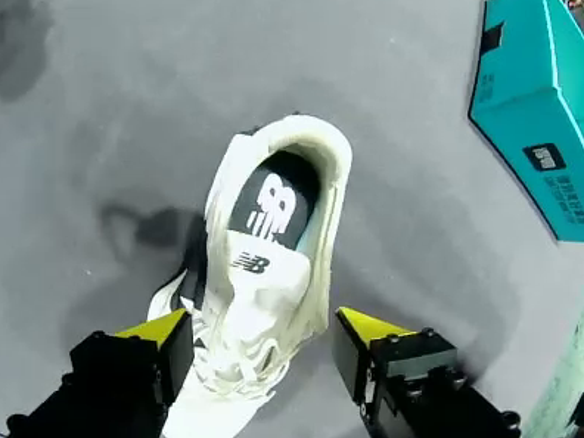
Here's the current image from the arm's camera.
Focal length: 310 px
Operator: Has the insole @ (273, 207) got more than 20 in of space between it and the camera?
A) Yes
B) No
Robot: B)
Operator: I'd like the distance from the camera to the spot at pixel (170, 149).
A) 28.5 in
B) 9.7 in
C) 48.8 in
D) 16.7 in
Robot: B)
Operator: Is the distance from the camera to the spot at pixel (503, 18) smaller than the distance from the camera to the spot at pixel (161, 40)?
A) Yes
B) No
Robot: B)
Operator: Measure how far the insole @ (273, 207) and the spot at pixel (319, 269) are from each other.
A) 1.7 in
B) 2.6 in
Robot: B)
Operator: 6 in: is the spot at pixel (28, 170) farther than that from the camera?
A) Yes
B) No
Robot: A)
Operator: depth from camera for the spot at pixel (58, 201)
A) 18.6 in
B) 3.9 in
C) 40.6 in
D) 8.5 in
Robot: D)
